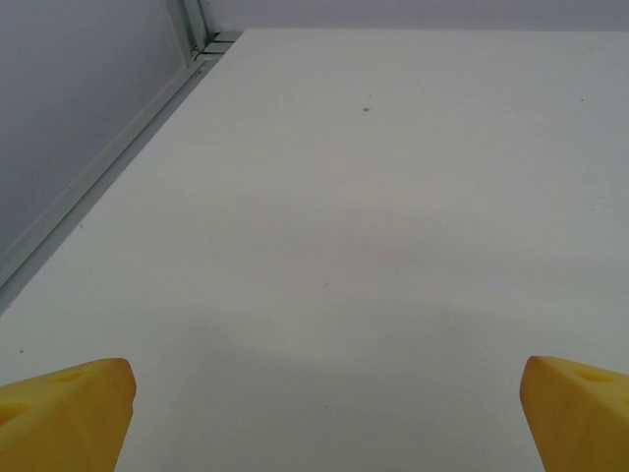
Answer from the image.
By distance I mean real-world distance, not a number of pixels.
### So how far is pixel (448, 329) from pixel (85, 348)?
0.166m

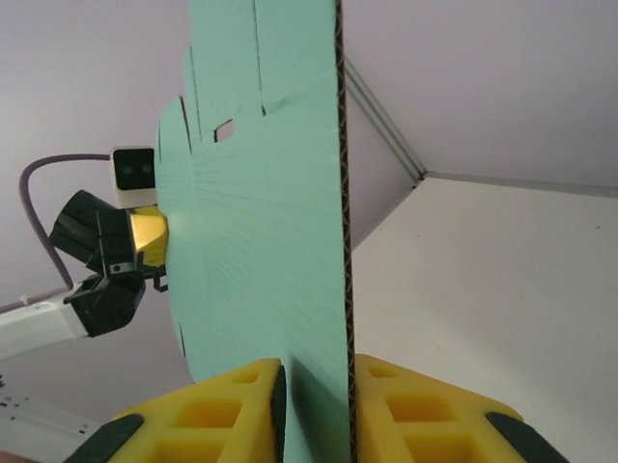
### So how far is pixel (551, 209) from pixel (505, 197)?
0.097m

